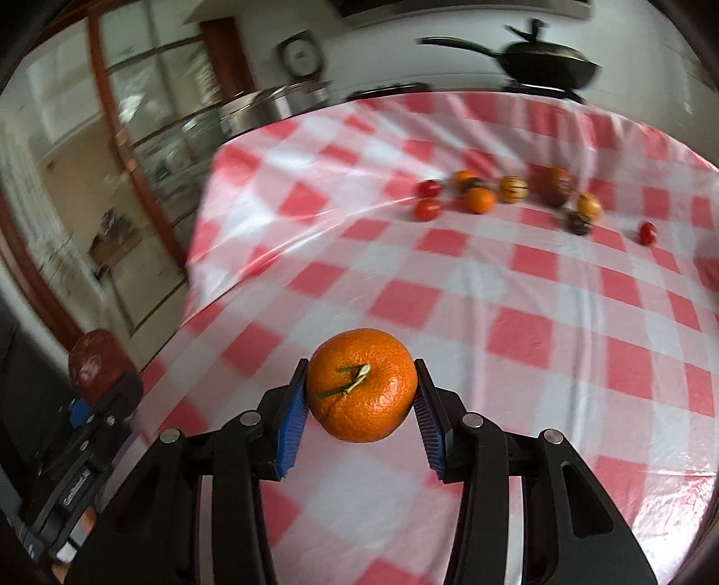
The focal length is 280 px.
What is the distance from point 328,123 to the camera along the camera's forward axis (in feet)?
1.30

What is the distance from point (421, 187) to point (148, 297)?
2504 millimetres

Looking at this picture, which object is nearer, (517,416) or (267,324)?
(517,416)

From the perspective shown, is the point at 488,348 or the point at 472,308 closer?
the point at 488,348

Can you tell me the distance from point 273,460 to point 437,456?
46 mm

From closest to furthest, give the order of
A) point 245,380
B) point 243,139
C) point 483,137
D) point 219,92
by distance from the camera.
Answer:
point 245,380 → point 243,139 → point 483,137 → point 219,92

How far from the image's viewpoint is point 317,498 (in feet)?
0.48

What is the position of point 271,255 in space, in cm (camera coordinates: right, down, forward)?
(-12.2, -5.8, 36.0)

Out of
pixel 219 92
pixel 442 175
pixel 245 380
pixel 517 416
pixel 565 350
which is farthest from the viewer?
pixel 219 92

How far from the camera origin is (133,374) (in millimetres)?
128

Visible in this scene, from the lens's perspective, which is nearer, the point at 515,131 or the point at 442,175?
the point at 515,131

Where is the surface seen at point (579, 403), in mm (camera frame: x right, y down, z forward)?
(161, 78, 147)

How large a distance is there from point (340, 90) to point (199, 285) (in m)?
1.14

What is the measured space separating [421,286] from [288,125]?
323 mm

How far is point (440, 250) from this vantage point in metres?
0.31

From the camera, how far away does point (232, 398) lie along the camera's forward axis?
218 mm

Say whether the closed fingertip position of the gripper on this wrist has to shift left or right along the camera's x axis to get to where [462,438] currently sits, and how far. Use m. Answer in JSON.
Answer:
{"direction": "right", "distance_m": 0.028}

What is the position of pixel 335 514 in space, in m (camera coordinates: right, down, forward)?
(-0.017, 0.137, 0.137)

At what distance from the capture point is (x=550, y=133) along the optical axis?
298 mm

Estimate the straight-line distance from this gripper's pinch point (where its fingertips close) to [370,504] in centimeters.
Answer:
9.3

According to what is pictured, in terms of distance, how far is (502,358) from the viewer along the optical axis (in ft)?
0.64

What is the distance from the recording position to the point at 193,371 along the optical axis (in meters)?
0.25

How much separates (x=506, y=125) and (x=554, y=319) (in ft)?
1.08

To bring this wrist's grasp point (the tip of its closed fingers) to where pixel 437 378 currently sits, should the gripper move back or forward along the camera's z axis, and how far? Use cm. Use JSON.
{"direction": "forward", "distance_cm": 6.8}

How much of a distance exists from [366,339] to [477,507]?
0.233ft

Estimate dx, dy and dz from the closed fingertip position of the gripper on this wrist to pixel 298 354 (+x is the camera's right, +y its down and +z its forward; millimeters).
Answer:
(-58, 14, 113)

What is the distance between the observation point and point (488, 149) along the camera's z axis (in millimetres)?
385
